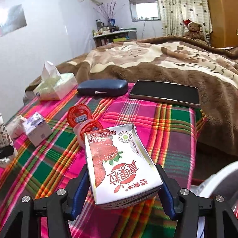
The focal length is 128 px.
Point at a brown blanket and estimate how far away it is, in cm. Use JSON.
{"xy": [207, 67], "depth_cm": 50.5}
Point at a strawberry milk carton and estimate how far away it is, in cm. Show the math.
Pixel: (120, 160)
Endpoints: (88, 174), (151, 159)
Size in the image = √((151 − 88)² + (174 − 159)²) = 65 px
Actual size ≈ 5.1 cm
Depth = focal length × actual size ÷ size in the image = 128 × 5.1 ÷ 65 = 10.0 cm
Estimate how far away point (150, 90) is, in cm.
26.9
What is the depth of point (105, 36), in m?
1.889
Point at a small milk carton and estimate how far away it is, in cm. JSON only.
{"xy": [36, 129], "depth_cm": 21.0}
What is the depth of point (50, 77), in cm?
33.6
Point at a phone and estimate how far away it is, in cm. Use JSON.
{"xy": [165, 92], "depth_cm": 25.6}
